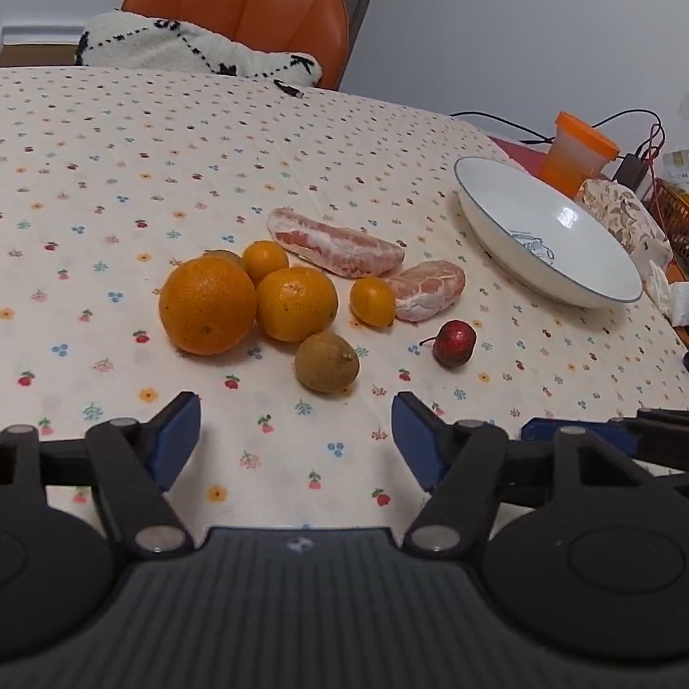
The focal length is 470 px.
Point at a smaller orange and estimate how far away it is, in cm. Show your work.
Location: (371, 297)
Edge pixels: (372, 277), (372, 326)
Size in pixels = 326 − 277 = 49 px
True size ≈ 2.6 cm
Distance = focal length × true size ÷ size in pixels = 470 × 2.6 ÷ 49 = 24.9 cm
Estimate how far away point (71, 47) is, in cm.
126.5
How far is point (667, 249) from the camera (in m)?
0.443
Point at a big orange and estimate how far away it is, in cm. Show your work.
Location: (206, 299)
Edge pixels: (207, 257), (207, 355)
Size in pixels = 355 − 257 = 98 px
True size ≈ 4.1 cm
Distance = focal length × true size ÷ size in pixels = 470 × 4.1 ÷ 98 = 19.7 cm
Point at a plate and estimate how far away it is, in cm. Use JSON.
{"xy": [547, 240], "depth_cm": 41.3}
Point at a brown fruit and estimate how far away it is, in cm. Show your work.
Location: (326, 365)
Edge pixels: (303, 342), (347, 386)
Size in pixels = √((347 − 303)² + (386 − 342)²) = 62 px
True size ≈ 2.7 cm
Distance = focal length × true size ÷ size in pixels = 470 × 2.7 ÷ 62 = 20.5 cm
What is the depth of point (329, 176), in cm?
37.4
